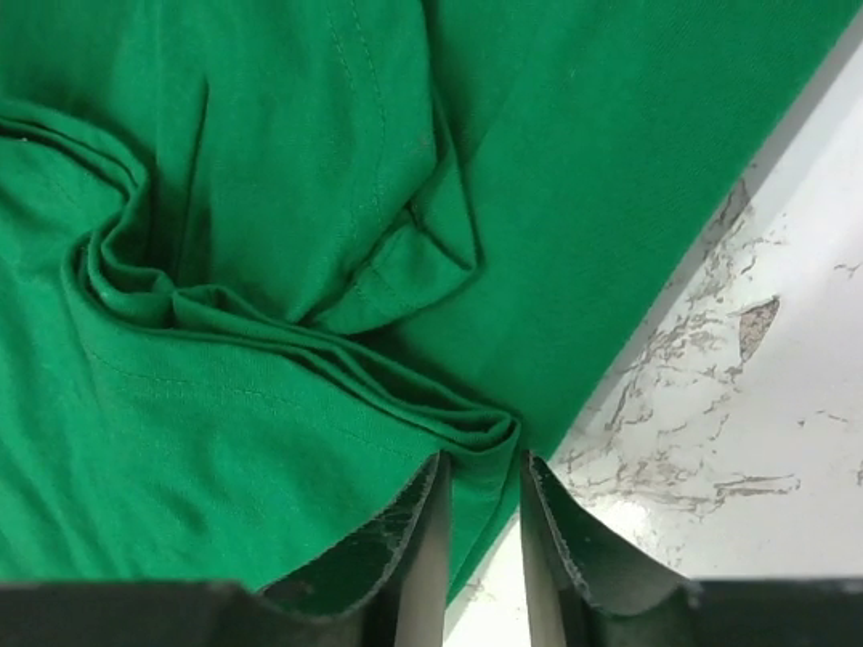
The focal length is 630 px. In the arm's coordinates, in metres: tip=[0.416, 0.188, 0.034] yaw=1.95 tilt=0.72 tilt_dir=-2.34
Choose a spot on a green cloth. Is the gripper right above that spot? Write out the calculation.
Green cloth: at (310, 244)
Going straight down, the gripper lands at: (494, 463)
Offset right in the image: about -0.051 m
Offset up in the image: about 0.054 m
Image right, in the arm's axes = (cos(yaw), sin(yaw)) = (cos(1.95), sin(1.95)) = (-0.370, 0.929)
Image up, in the arm's axes = (-sin(yaw), cos(yaw)) = (-0.929, -0.370)
Move = offset right * image right + offset up * image up = -0.051 * (-0.370, 0.929) + 0.054 * (-0.929, -0.370) = (-0.031, -0.067) m
Goal = tip + move = (0.416, 0.188) + (-0.031, -0.067) = (0.385, 0.121) m
Distance to move = sqrt((-0.031)^2 + (-0.067)^2) = 0.074 m
Lined up (within 0.02 m)? 0.074 >= 0.02, so no
